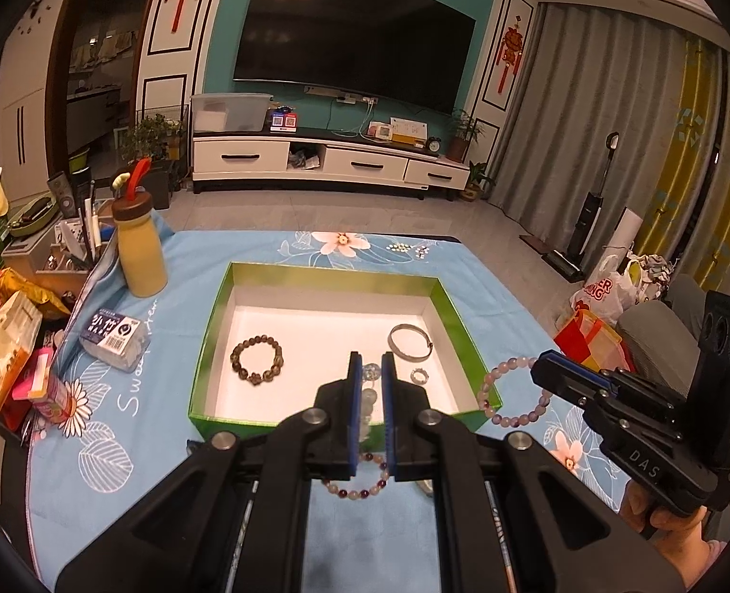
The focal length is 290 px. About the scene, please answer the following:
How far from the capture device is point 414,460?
0.219 feet

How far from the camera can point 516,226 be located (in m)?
2.343

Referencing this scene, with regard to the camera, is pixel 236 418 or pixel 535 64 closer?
pixel 236 418

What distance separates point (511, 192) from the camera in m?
2.414

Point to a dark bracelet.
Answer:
[257,360]

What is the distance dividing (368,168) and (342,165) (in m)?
0.187

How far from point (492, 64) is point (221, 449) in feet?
9.534

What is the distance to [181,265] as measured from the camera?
16.06 inches

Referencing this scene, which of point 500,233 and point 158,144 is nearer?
point 158,144

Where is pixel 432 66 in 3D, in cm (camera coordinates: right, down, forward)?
(50.7, -173.4, 167.0)

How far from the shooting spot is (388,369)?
107 millimetres

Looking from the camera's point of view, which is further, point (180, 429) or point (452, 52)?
point (452, 52)

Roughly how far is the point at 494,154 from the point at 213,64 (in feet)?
8.363

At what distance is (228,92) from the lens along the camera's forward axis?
1.423m

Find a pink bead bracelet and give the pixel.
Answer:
[515,392]

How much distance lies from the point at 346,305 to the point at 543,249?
2.203 meters

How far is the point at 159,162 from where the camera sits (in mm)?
1323

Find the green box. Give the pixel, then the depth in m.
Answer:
[206, 346], 0.234 m

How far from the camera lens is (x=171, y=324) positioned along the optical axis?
1.045ft

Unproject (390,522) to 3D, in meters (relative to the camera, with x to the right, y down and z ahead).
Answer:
(0.022, 0.206, 0.207)
